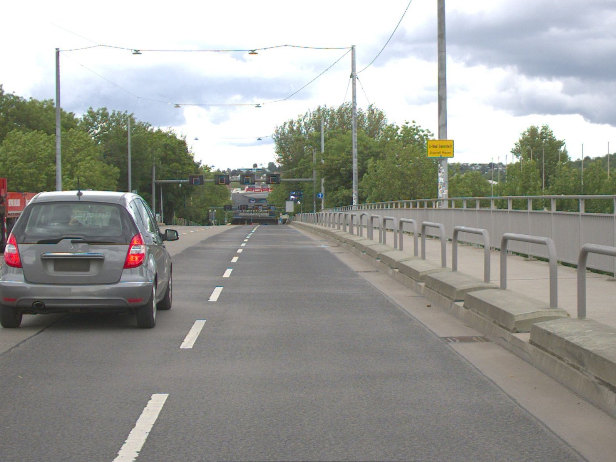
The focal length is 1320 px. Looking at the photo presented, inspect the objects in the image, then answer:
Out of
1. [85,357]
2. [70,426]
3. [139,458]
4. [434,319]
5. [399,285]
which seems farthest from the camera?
[399,285]

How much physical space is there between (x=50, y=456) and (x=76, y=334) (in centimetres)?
689

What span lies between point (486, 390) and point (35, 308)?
17.3 ft

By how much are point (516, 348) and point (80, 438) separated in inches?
229

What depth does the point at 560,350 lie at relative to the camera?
11364 millimetres

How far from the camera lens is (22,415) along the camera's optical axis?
30.8ft

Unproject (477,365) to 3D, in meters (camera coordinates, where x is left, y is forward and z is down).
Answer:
(-1.59, 12.34, 1.25)

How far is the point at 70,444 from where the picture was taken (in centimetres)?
829

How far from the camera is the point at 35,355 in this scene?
42.3 ft

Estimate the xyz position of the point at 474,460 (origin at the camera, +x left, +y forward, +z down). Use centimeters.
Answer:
(-101, 801, 138)

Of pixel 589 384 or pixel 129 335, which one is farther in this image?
pixel 129 335

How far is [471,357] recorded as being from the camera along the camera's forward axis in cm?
1309

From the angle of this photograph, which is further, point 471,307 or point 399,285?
point 399,285

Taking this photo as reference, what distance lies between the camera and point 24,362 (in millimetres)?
12330

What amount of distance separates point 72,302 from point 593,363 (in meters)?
5.92

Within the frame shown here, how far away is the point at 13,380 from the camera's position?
1118cm

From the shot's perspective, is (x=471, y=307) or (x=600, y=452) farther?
(x=471, y=307)

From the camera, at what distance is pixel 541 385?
36.4 feet

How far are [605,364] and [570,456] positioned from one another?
1.91 meters

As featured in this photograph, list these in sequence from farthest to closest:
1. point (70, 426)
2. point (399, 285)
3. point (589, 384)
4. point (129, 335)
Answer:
point (399, 285) > point (129, 335) > point (589, 384) > point (70, 426)

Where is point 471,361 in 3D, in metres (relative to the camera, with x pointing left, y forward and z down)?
(-1.58, 12.77, 1.26)

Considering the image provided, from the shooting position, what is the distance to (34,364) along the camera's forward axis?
1221 cm

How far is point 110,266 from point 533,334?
4460mm
